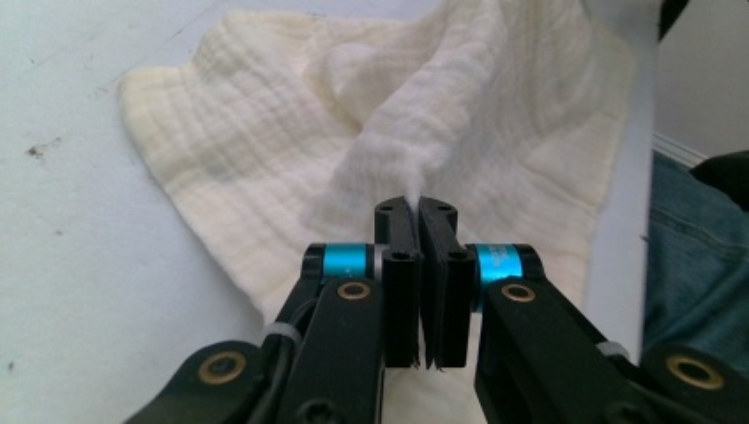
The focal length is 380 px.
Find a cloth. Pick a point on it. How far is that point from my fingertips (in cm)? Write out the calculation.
Where the fingertips would meet: at (407, 237), depth ≈ 11.4 cm
Cloth: at (324, 115), depth ≈ 18.7 cm
Forward = object depth - fingertip depth = 18.7 - 11.4 = 7.3 cm
Right of the fingertips ≈ -3.4 cm
Down from the fingertips ≈ -5.4 cm
Straight-line distance = √(forward² + right² + down²) = √(7.3² + (-3.4)² + (-5.4)²) = 9.7 cm
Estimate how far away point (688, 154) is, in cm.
108.2
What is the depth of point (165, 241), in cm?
15.0
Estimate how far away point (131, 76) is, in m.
0.190
